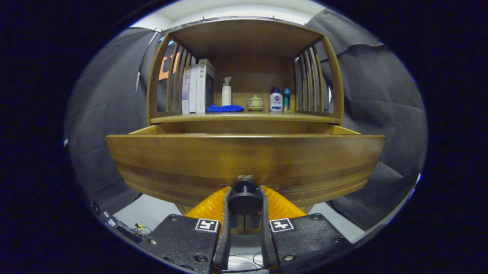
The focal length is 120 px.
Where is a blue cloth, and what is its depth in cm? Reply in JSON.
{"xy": [226, 109], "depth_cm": 45.2}
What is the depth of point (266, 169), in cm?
13.5
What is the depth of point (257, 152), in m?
0.130
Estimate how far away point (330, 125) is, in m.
0.288
